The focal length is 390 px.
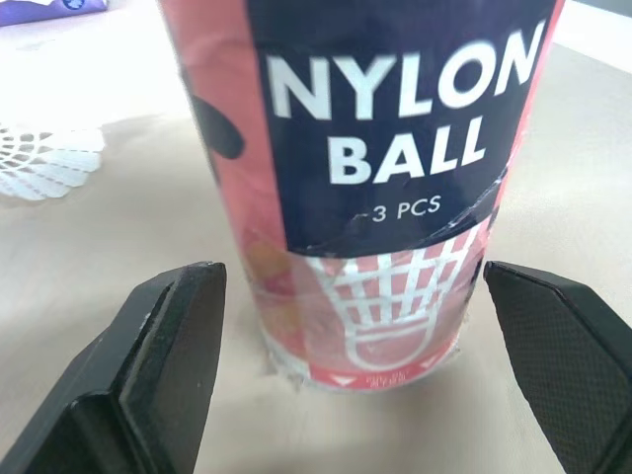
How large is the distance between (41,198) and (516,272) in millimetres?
194

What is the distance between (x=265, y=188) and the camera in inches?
2.58

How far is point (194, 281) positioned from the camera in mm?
77

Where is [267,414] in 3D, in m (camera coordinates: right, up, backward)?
(-0.013, -0.044, -0.097)

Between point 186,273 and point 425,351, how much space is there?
6.0cm

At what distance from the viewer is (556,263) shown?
124 millimetres

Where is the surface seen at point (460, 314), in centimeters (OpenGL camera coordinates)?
(3.6, -1.9, -9.7)

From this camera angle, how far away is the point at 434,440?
90mm

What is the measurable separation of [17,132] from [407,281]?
253 mm

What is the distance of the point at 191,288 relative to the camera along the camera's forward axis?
75mm

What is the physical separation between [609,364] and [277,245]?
0.058 meters

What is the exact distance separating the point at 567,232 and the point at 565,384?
0.081 metres

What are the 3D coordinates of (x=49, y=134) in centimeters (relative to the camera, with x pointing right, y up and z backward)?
(-15.4, 6.0, -22.0)

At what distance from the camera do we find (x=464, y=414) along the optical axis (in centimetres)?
9.4

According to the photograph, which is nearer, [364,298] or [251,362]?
[364,298]

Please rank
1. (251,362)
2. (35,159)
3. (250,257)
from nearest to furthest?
(250,257), (251,362), (35,159)

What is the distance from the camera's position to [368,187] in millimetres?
62

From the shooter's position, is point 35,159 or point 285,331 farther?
point 35,159

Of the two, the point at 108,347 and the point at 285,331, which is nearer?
the point at 108,347

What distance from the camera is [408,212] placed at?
6.5cm

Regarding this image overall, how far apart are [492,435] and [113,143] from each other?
21.4cm

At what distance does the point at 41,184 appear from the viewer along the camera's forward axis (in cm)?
18.4

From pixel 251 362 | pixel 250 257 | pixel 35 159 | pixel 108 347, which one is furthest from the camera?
pixel 35 159
